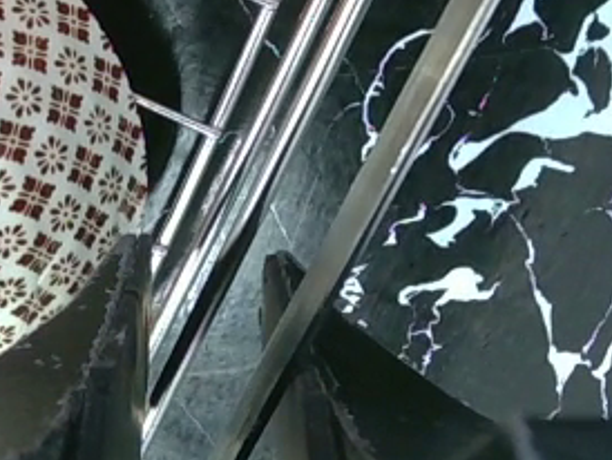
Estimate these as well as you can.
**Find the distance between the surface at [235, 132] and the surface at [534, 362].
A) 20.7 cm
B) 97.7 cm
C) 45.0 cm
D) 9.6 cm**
D

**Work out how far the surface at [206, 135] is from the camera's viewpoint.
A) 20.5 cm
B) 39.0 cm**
A

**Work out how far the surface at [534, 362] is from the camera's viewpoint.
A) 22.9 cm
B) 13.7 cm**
A

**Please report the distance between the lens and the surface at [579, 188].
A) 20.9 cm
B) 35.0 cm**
A

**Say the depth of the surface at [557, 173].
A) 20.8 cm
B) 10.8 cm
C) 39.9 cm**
A

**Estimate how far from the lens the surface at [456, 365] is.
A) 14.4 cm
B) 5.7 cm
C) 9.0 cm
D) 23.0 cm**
D

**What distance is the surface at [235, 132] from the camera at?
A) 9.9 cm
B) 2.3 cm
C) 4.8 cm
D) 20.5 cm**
D

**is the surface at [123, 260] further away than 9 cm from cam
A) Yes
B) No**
A

